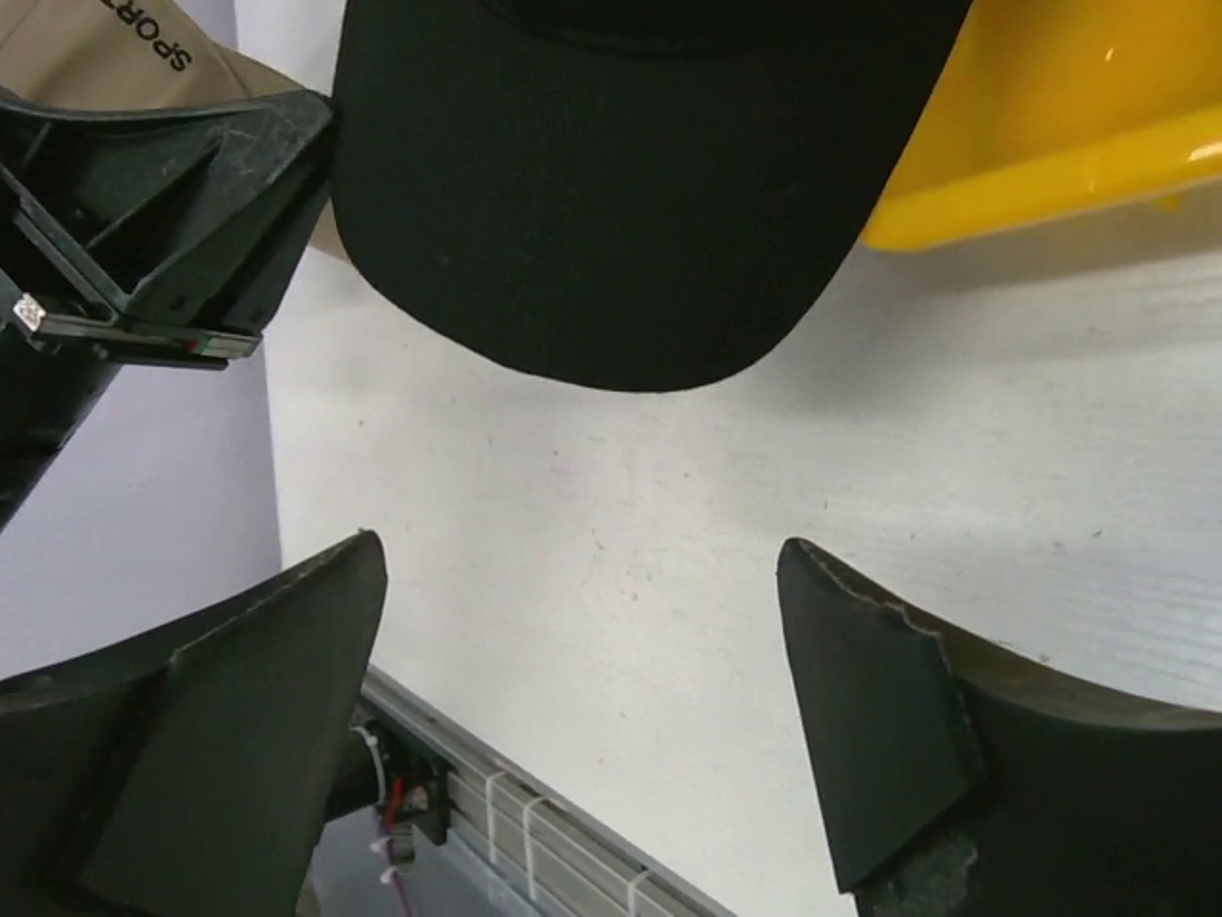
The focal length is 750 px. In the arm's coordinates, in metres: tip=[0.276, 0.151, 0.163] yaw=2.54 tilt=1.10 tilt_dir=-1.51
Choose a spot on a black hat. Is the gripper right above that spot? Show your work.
Black hat: at (613, 191)
Going straight down, the gripper lands at: (941, 493)
Error right in the image ≈ -0.019 m
Error up in the image ≈ 0.078 m
Image right, in the arm's axes = (cos(yaw), sin(yaw)) = (cos(2.54), sin(2.54)) = (-0.824, 0.566)
Image up, in the arm's axes = (-sin(yaw), cos(yaw)) = (-0.566, -0.824)
Move = error right · image right + error up · image up = -0.019 · (-0.824, 0.566) + 0.078 · (-0.566, -0.824) = (-0.028, -0.075) m
Target = tip + move = (0.276, 0.151) + (-0.028, -0.075) = (0.248, 0.076) m
Length of the move = √((-0.028)² + (-0.075)²) = 0.080 m
Lined up (within 0.02 m)? 0.080 ≥ 0.02, so no
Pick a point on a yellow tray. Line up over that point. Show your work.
Yellow tray: at (1072, 106)
Going straight down, the gripper lands at: (941, 493)
Error right in the image ≈ 0.033 m
Error up in the image ≈ 0.110 m
Image right, in the arm's axes = (cos(yaw), sin(yaw)) = (cos(2.54), sin(2.54)) = (-0.824, 0.566)
Image up, in the arm's axes = (-sin(yaw), cos(yaw)) = (-0.566, -0.824)
Move = error right · image right + error up · image up = 0.033 · (-0.824, 0.566) + 0.110 · (-0.566, -0.824) = (-0.089, -0.072) m
Target = tip + move = (0.276, 0.151) + (-0.089, -0.072) = (0.187, 0.079) m
Length of the move = √((-0.089)² + (-0.072)²) = 0.114 m
Lined up already (within 0.02 m)? 0.114 ≥ 0.02, so no
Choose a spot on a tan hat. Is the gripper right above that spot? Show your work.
Tan hat: at (86, 56)
Going straight down, the gripper lands at: (941, 493)
Error right in the image ≈ -0.353 m
Error up in the image ≈ 0.196 m
Image right, in the arm's axes = (cos(yaw), sin(yaw)) = (cos(2.54), sin(2.54)) = (-0.824, 0.566)
Image up, in the arm's axes = (-sin(yaw), cos(yaw)) = (-0.566, -0.824)
Move = error right · image right + error up · image up = -0.353 · (-0.824, 0.566) + 0.196 · (-0.566, -0.824) = (0.180, -0.361) m
Target = tip + move = (0.276, 0.151) + (0.180, -0.361) = (0.456, -0.210) m
Length of the move = √(0.180² + (-0.361)²) = 0.403 m
Lined up (within 0.02 m)? 0.403 ≥ 0.02, so no
